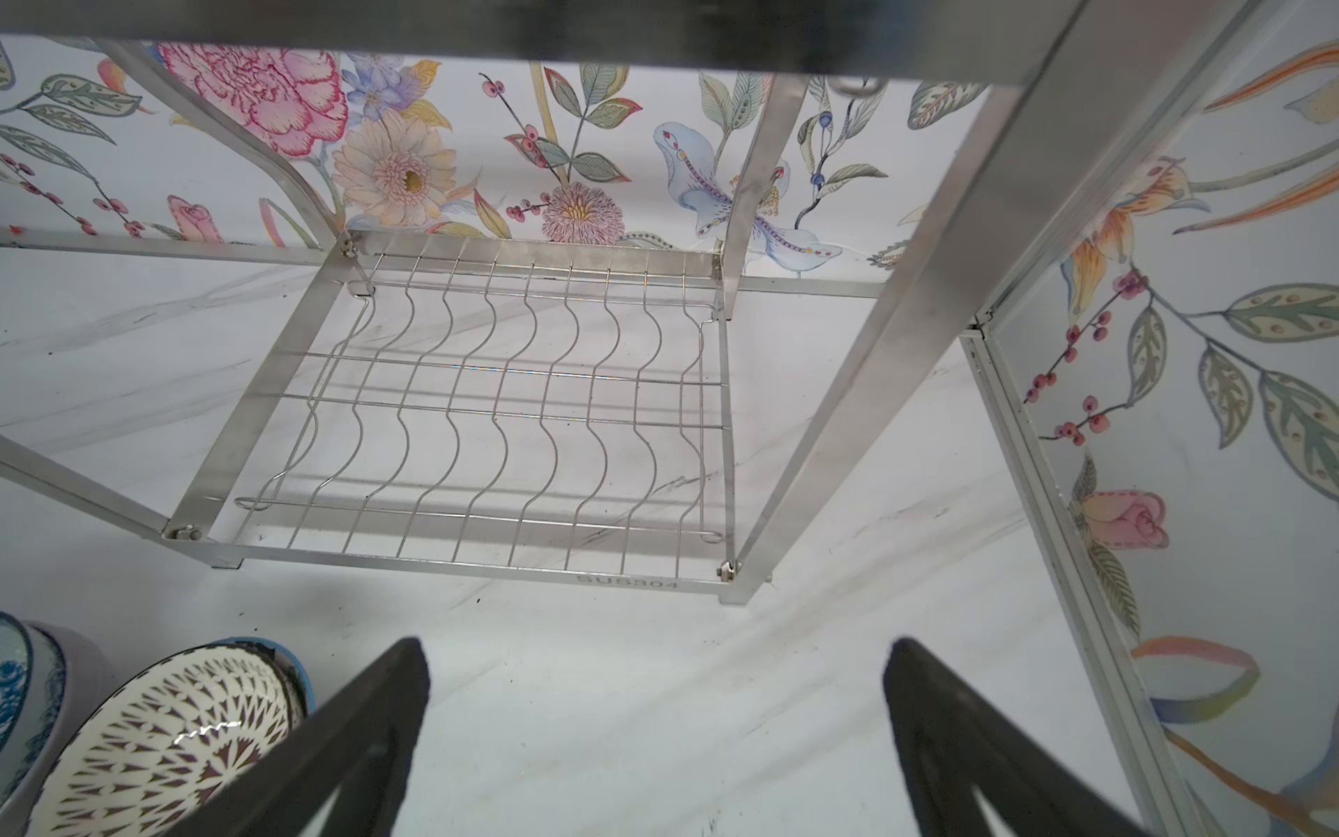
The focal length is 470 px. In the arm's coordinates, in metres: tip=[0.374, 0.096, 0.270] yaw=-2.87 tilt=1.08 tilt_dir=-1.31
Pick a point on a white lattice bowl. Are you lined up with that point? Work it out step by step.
White lattice bowl: pixel (206, 710)
Going straight down, the gripper lands at: (640, 720)
Error right in the picture ≈ -0.257 m
Error up in the picture ≈ 0.005 m
Picture right, in the arm's axes = (cos(yaw), sin(yaw)) = (cos(-2.87), sin(-2.87)) = (-0.963, -0.268)
Picture up, in the arm's axes = (-sin(yaw), cos(yaw)) = (0.268, -0.963)
Move = error right × picture right + error up × picture up = -0.257 × (-0.963, -0.268) + 0.005 × (0.268, -0.963) = (0.249, 0.064) m
New position = tip + move = (0.374, 0.096) + (0.249, 0.064) = (0.623, 0.160) m
Length of the move = √(0.249² + 0.064²) = 0.257 m
Lined up (within 0.02 m)? 0.257 ≥ 0.02, so no
